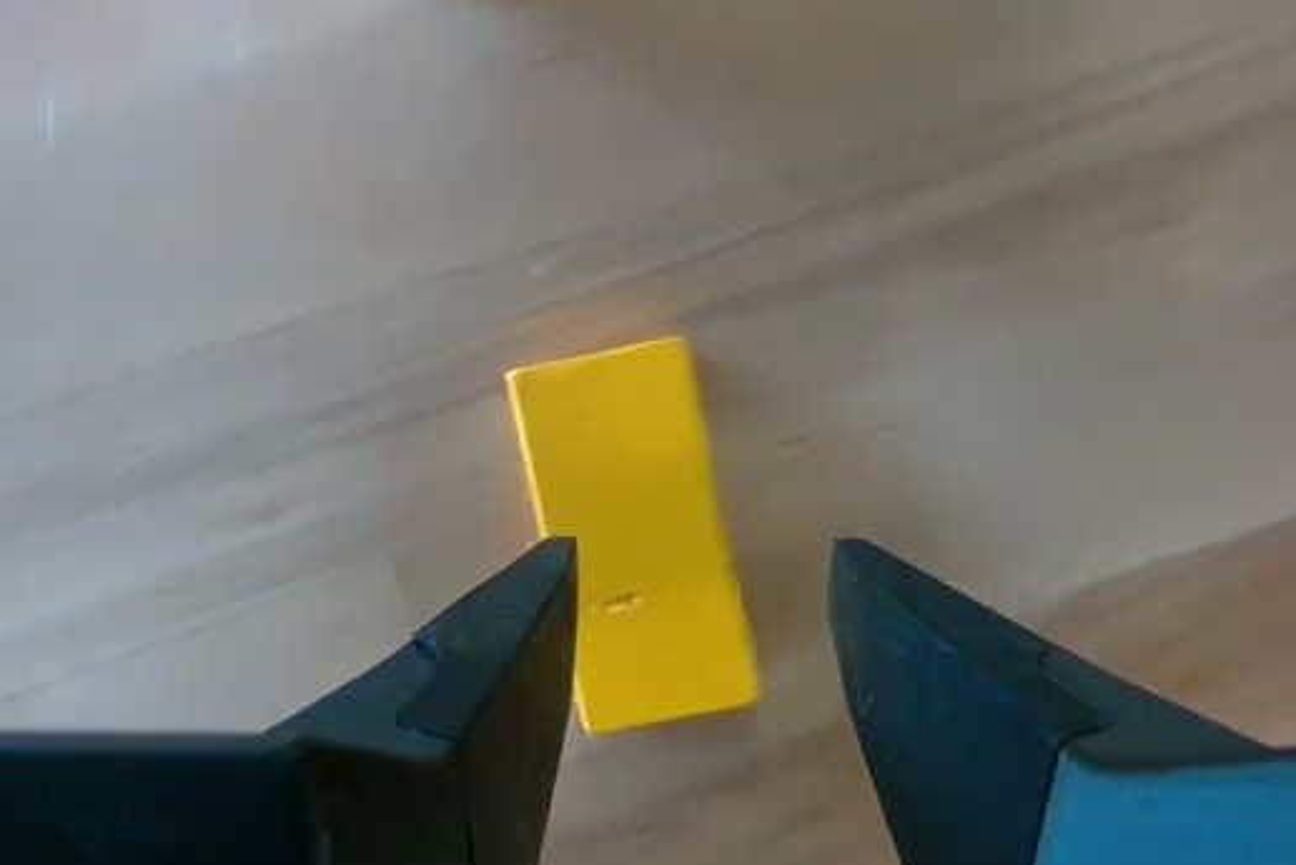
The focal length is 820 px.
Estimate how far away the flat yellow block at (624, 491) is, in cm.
13.3
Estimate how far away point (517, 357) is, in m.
0.15
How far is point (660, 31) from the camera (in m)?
0.14
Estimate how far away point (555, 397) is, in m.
0.13
